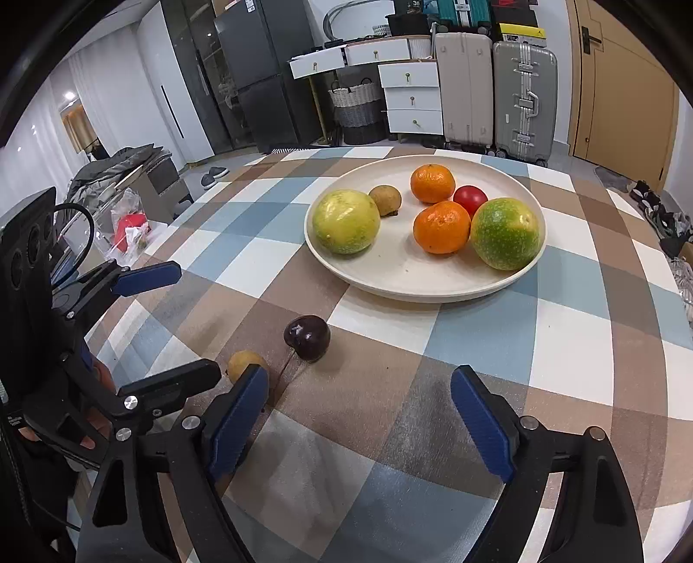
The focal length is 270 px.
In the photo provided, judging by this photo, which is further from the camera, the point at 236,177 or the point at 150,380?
the point at 236,177

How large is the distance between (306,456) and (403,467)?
0.166ft

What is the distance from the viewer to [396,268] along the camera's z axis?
0.618ft

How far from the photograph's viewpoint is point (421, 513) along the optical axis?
0.093 metres

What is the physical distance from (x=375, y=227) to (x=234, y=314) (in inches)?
5.05

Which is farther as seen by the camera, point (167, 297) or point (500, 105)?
point (500, 105)

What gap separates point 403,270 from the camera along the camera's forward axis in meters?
0.186

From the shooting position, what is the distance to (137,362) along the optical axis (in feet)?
0.599

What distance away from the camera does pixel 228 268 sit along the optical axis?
0.235 meters

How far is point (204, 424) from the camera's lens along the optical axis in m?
0.066

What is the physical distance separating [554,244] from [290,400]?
236mm

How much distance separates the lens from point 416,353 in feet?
0.488

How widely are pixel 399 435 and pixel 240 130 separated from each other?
273.6cm

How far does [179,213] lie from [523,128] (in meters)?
2.216

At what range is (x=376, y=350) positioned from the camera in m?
0.155

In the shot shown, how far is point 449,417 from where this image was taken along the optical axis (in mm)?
122

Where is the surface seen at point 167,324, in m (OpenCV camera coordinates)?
(-0.184, 0.023, 0.205)

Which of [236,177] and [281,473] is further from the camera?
[236,177]

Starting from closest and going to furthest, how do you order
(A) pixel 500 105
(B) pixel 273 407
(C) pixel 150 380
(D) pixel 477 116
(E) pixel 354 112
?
(C) pixel 150 380
(B) pixel 273 407
(A) pixel 500 105
(D) pixel 477 116
(E) pixel 354 112

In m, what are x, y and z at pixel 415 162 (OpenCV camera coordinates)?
(0.061, -0.149, 0.256)

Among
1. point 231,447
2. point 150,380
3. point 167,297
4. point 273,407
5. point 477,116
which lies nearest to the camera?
point 231,447

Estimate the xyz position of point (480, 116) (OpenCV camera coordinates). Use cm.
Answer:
(66.9, -101.0, 108.9)

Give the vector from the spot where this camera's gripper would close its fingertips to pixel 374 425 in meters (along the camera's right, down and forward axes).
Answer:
(0.007, 0.028, -0.002)

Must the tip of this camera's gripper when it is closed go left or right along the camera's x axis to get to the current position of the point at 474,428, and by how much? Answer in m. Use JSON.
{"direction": "right", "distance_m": 0.042}

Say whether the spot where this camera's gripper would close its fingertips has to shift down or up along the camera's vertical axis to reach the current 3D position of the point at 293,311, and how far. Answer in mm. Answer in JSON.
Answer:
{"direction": "up", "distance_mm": 29}

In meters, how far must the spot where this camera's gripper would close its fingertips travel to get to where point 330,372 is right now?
0.029

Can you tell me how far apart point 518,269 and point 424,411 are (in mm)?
108
